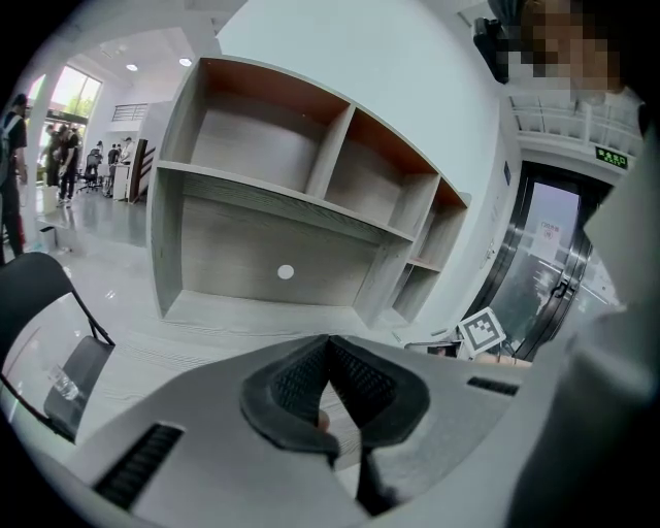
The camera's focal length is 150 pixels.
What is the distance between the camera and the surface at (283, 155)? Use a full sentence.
Looking through the camera, the surface at (283, 155) is about 335 millimetres away.
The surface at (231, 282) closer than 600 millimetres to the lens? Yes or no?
yes
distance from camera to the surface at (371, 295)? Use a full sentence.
Along the camera's viewing axis, the surface at (371, 295) is 543 millimetres out.
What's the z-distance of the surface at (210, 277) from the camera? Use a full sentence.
The distance between the camera and the surface at (210, 277) comes out to 390 millimetres.
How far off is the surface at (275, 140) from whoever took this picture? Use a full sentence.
In this image, the depth of the surface at (275, 140) is roughly 313 millimetres.
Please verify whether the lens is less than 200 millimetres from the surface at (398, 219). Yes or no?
no
